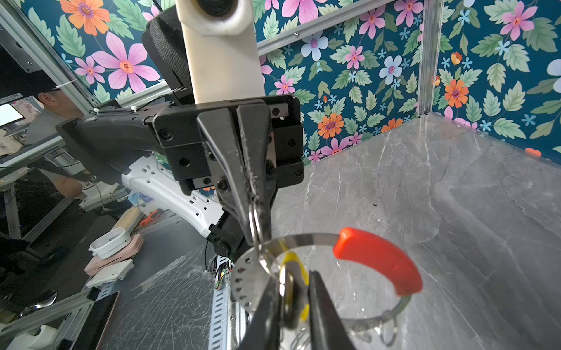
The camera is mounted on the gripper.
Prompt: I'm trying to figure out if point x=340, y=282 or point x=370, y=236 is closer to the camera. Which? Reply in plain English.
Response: I'd say point x=370, y=236.

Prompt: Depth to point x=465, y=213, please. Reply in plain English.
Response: Point x=465, y=213 sits about 17.0 inches away.

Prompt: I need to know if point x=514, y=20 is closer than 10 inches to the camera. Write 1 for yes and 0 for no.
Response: 0

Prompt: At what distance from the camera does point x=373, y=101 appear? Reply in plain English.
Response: Approximately 29.4 inches.

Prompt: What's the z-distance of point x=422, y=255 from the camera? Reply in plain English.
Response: Estimated at 15.6 inches.

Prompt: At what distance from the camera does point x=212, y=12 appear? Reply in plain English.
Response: 3.8 inches.

